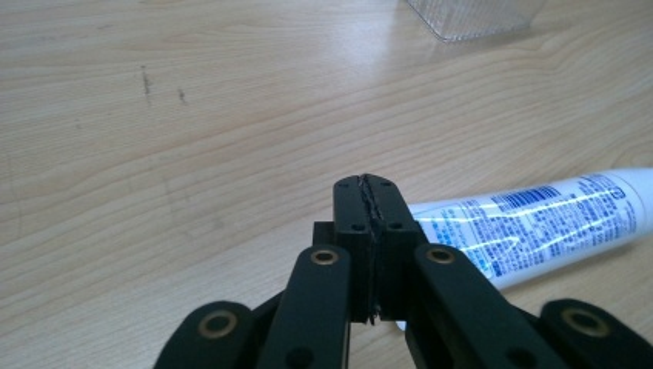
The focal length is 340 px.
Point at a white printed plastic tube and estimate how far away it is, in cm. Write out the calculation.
Pixel: (524, 231)
Endpoints: (531, 188), (545, 270)
Size in pixels = sqrt((545 - 531)^2 + (270 - 188)^2) = 83 px
Actual size ≈ 4.1 cm
Distance from the camera = focal length * actual size / size in pixels = 340 * 4.1 / 83 = 16.8 cm
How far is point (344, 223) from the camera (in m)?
0.082
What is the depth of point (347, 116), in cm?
22.7
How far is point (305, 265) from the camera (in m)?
0.070
